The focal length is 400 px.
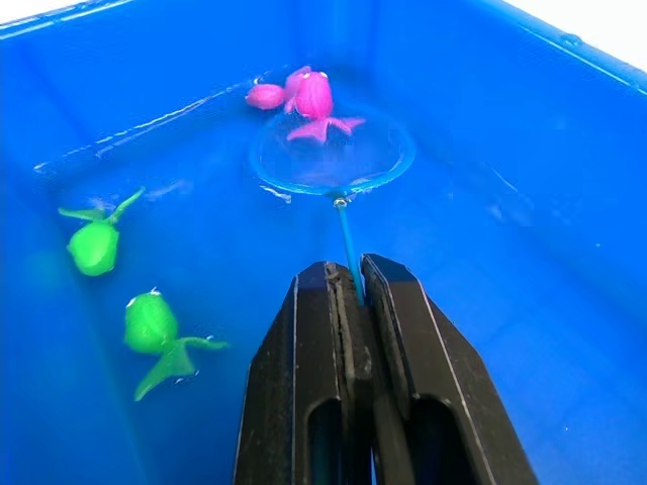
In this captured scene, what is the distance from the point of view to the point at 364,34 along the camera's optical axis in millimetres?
219

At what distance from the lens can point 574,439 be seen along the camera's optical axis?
133 mm

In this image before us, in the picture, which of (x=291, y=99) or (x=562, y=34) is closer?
(x=562, y=34)

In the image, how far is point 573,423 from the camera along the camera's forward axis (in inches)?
5.32

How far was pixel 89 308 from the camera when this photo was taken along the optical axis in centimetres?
16.0

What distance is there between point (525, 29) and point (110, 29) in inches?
6.80

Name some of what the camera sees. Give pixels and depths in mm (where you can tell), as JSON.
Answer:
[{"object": "pink fish", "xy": [308, 98], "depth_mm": 192}, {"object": "net", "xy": [331, 156]}]

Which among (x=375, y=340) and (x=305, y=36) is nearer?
(x=375, y=340)

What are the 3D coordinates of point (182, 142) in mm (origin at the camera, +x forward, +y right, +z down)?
(213, -76, -51)

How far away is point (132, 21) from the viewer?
0.176 meters

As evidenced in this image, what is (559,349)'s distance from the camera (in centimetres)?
14.9

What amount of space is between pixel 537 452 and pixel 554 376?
2.8 centimetres

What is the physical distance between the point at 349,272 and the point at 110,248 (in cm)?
12.6

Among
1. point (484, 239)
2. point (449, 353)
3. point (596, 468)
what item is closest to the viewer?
point (449, 353)

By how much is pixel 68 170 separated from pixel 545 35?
0.222m

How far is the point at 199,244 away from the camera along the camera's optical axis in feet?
0.585

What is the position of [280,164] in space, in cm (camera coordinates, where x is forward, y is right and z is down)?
(18.6, -2.0, -3.5)

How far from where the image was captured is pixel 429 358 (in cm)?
6.1
